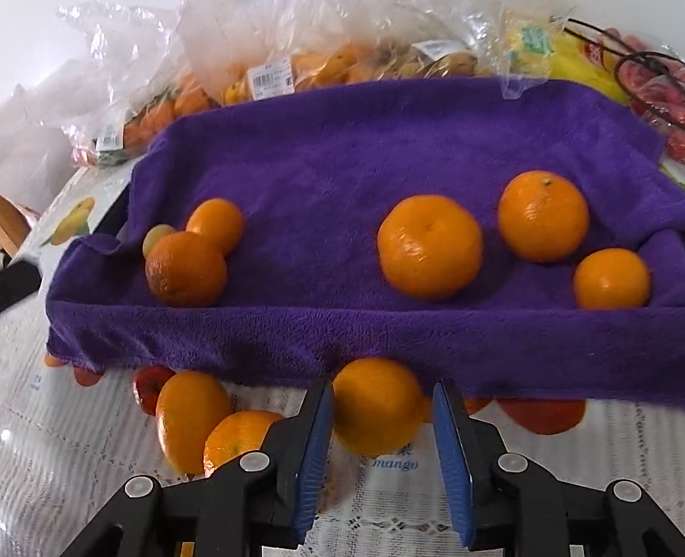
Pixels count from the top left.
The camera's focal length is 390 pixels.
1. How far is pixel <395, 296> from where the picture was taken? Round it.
17 cm
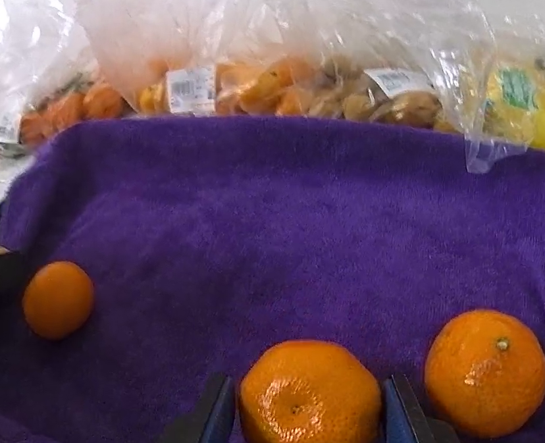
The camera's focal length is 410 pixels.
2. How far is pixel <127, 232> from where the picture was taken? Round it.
22 cm
